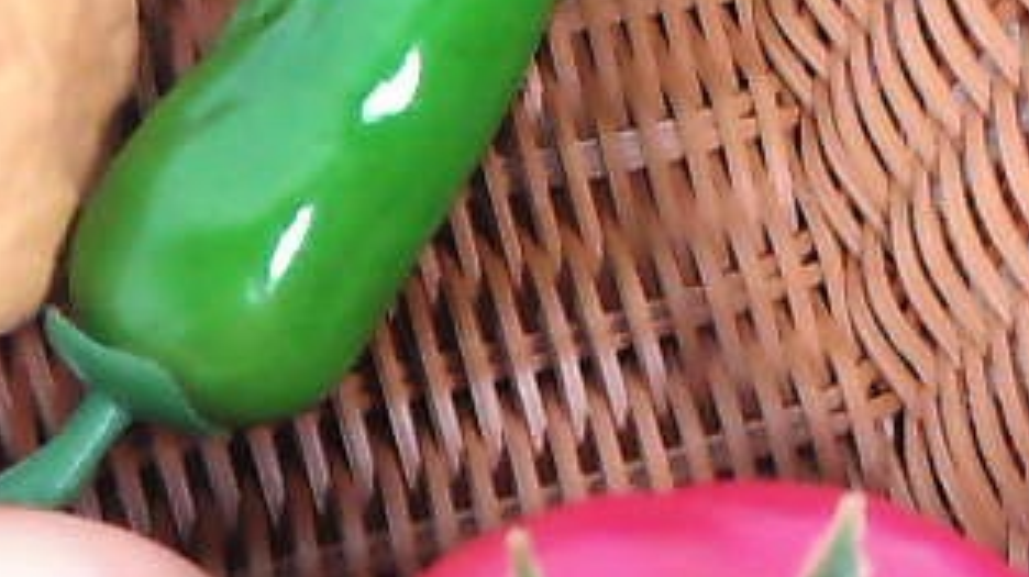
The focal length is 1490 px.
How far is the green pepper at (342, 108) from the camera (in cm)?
15.8
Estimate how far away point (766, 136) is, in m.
0.198
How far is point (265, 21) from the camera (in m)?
0.167
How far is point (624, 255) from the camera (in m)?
0.193
